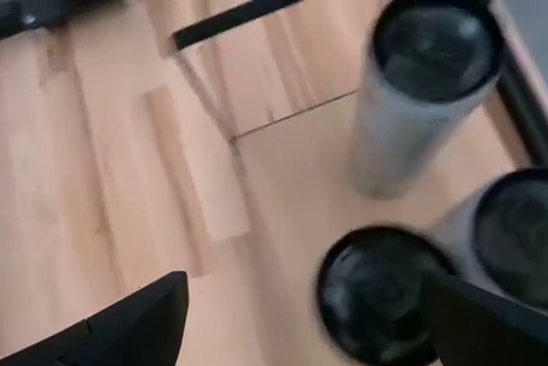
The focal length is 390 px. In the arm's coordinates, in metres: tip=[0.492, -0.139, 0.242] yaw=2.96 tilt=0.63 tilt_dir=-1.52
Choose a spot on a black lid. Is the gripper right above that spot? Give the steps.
Black lid: at (377, 261)
Spot straight below the gripper: (319, 293)
Gap right in the picture: about 0.021 m
Gap up in the picture: about 0.011 m
Picture right, in the arm's axes = (cos(yaw), sin(yaw)) = (cos(2.96), sin(2.96)) = (-0.984, 0.181)
Picture up, in the arm's axes = (-sin(yaw), cos(yaw)) = (-0.181, -0.984)
Move = gap right * picture right + gap up * picture up = 0.021 * (-0.984, 0.181) + 0.011 * (-0.181, -0.984) = (-0.023, -0.007) m
New position = tip + move = (0.492, -0.139) + (-0.023, -0.007) = (0.469, -0.146) m
Length of the move = sqrt((-0.023)^2 + (-0.007)^2) = 0.024 m
Lined up (within 0.02 m)? 0.024 >= 0.02, so no
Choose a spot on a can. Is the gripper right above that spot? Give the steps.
Can: at (434, 48)
Spot straight below the gripper: (319, 293)
Gap right in the picture: about 0.050 m
Gap up in the picture: about 0.099 m
Picture right, in the arm's axes = (cos(yaw), sin(yaw)) = (cos(2.96), sin(2.96)) = (-0.984, 0.181)
Picture up, in the arm's axes = (-sin(yaw), cos(yaw)) = (-0.181, -0.984)
Move = gap right * picture right + gap up * picture up = 0.050 * (-0.984, 0.181) + 0.099 * (-0.181, -0.984) = (-0.067, -0.088) m
New position = tip + move = (0.492, -0.139) + (-0.067, -0.088) = (0.425, -0.227) m
Length of the move = sqrt((-0.067)^2 + (-0.088)^2) = 0.111 m
Lined up (within 0.02 m)? 0.111 >= 0.02, so no
